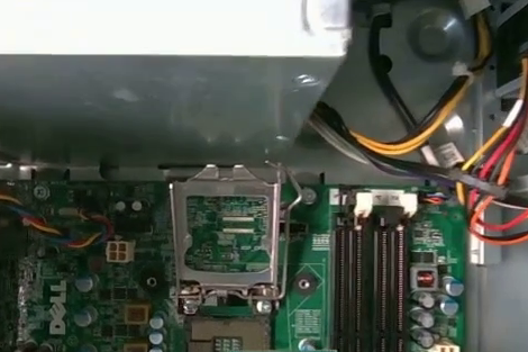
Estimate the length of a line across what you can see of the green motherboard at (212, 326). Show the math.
Physical span ≈ 22.9 cm
Opposite edges: (0, 326), (463, 326)
Apparent span = 463 - 0 = 463 px
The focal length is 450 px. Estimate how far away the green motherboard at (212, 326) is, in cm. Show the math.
Distance = focal length · physical span / apparent span = 450 · 22.9 / 463 = 22.3 cm
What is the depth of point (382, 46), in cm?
23.3
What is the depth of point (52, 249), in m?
0.22
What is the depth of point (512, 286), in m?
0.24
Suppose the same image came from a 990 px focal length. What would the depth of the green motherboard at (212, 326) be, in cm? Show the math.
Distance = focal length · physical span / apparent span = 990 · 22.9 / 463 = 49.0 cm
